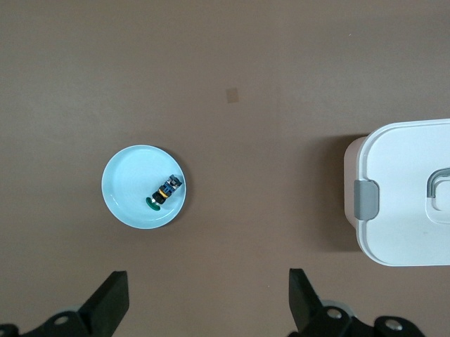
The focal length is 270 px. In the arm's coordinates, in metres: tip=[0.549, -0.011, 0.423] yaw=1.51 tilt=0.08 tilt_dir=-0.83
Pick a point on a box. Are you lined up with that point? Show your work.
Box: pixel (401, 197)
Where the gripper would land: (233, 171)
Gap right in the image: about 0.270 m
Gap up in the image: about -0.022 m
Image right, in the arm's axes = (cos(yaw), sin(yaw)) = (cos(1.51), sin(1.51)) = (0.061, 0.998)
Image up, in the arm's axes = (-sin(yaw), cos(yaw)) = (-0.998, 0.061)
Move = gap right * image right + gap up * image up = 0.270 * (0.061, 0.998) + (-0.022) * (-0.998, 0.061) = (0.038, 0.268) m
New position = tip + move = (0.549, -0.011) + (0.038, 0.268) = (0.587, 0.257) m
Length of the move = sqrt(0.038^2 + 0.268^2) = 0.271 m
Lined up (within 0.02 m)? 0.271 >= 0.02, so no
